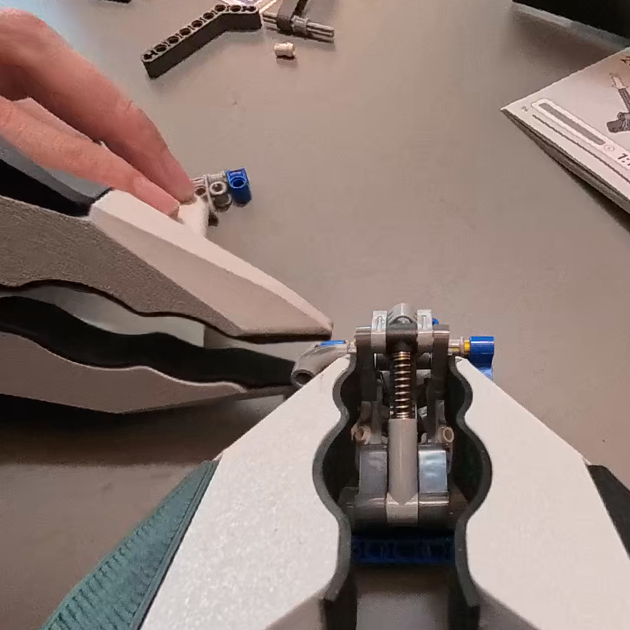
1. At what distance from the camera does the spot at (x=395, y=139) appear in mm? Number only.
253
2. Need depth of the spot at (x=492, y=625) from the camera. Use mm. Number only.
59
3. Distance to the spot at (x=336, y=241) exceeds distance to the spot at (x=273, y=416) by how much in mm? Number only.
118
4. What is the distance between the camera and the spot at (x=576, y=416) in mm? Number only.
166
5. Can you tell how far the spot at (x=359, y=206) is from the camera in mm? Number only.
234
